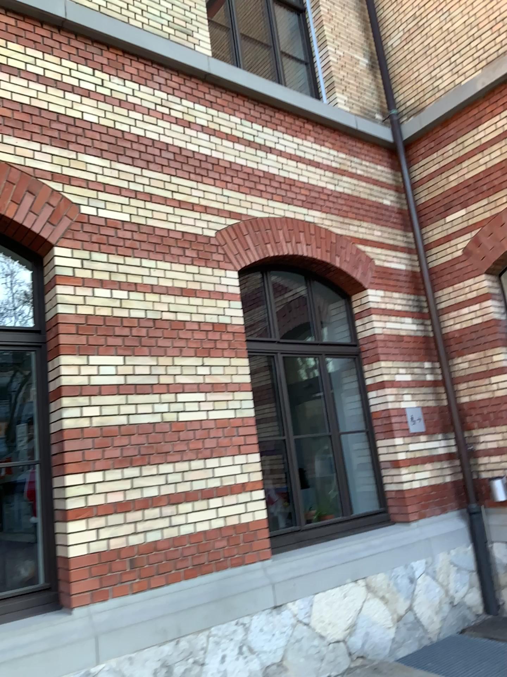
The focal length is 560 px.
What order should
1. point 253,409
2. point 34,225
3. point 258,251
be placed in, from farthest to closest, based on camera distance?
point 258,251 → point 253,409 → point 34,225

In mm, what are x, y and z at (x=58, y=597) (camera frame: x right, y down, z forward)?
(-1207, 1653, 3484)

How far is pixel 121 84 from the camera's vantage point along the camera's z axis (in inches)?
179

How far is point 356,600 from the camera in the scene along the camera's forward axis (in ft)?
14.9

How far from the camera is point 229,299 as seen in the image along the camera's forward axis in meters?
4.68

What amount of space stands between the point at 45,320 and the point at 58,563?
1557mm

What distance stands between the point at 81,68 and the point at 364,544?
4452 mm

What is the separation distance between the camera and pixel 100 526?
3605 mm

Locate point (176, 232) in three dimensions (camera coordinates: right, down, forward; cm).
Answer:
(-61, -79, 453)

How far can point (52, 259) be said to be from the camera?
152 inches

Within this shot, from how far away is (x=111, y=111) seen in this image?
443cm

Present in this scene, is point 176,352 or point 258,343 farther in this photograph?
point 258,343

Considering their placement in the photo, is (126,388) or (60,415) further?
(126,388)

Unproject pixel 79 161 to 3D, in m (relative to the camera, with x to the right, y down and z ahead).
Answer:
(-1.28, -1.26, 4.15)

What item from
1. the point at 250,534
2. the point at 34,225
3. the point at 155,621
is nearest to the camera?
the point at 155,621

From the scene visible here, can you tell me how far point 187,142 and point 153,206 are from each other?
77cm

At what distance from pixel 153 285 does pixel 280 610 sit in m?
2.58

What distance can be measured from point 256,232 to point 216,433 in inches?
71.6

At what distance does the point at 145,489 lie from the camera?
383 centimetres

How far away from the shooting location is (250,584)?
4.02m

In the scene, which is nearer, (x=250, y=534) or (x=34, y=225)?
(x=34, y=225)

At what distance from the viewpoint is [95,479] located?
3666 millimetres

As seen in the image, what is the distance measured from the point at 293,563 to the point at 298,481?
78 centimetres
